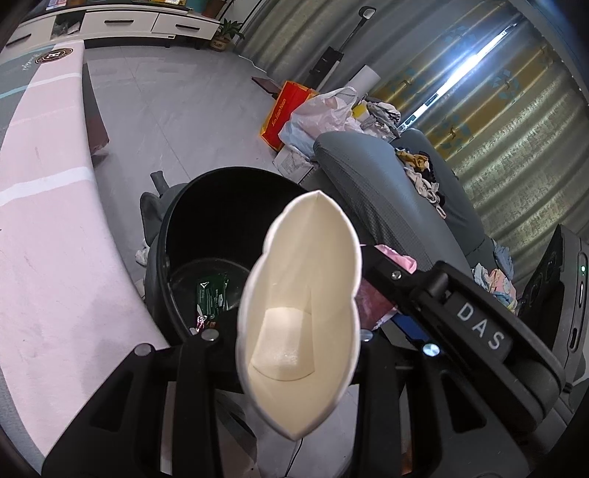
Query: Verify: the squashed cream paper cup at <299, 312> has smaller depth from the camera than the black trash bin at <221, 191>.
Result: Yes
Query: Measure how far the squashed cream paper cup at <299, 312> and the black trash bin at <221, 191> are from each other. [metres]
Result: Roughly 0.155 m
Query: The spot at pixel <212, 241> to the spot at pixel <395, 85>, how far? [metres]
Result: Roughly 1.771 m
